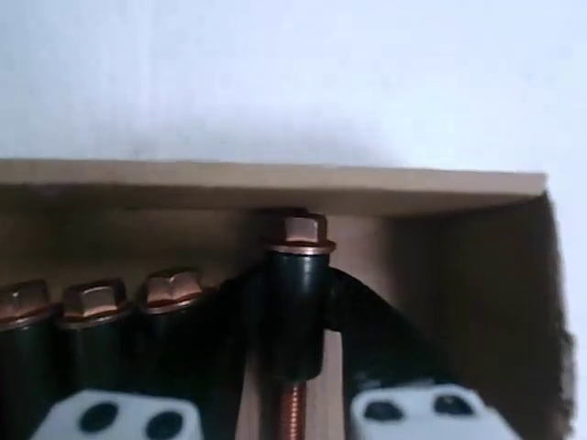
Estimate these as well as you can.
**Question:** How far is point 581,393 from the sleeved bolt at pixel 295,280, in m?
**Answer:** 0.109

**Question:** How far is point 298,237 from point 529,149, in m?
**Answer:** 0.084

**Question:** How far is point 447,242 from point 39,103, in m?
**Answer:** 0.131

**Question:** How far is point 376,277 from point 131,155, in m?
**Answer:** 0.086

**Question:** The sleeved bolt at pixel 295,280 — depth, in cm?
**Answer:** 11.5

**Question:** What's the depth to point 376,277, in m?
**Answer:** 0.137

